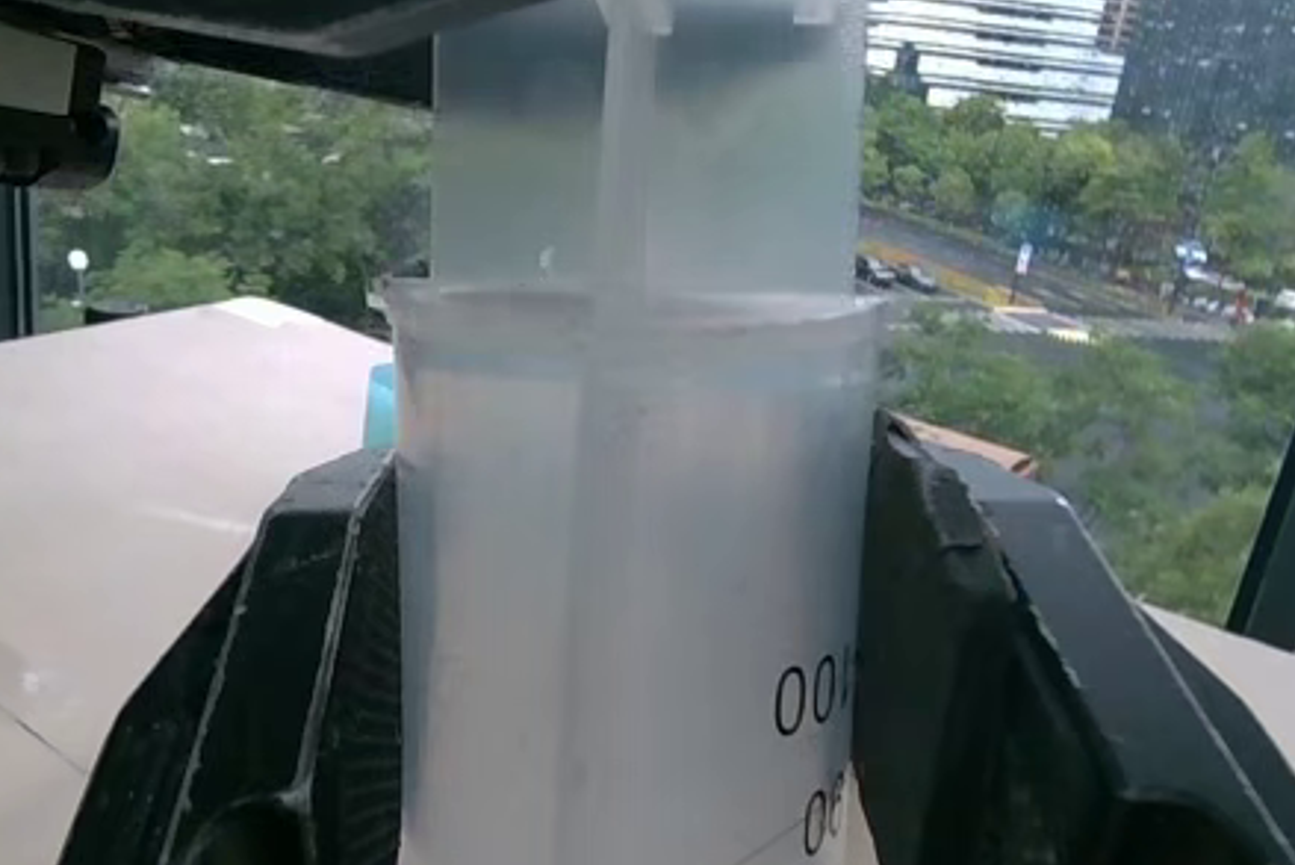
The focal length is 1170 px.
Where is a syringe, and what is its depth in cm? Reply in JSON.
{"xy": [638, 343], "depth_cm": 7.8}
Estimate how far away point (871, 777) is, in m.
0.09
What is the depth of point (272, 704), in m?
0.07
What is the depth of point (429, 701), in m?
0.09
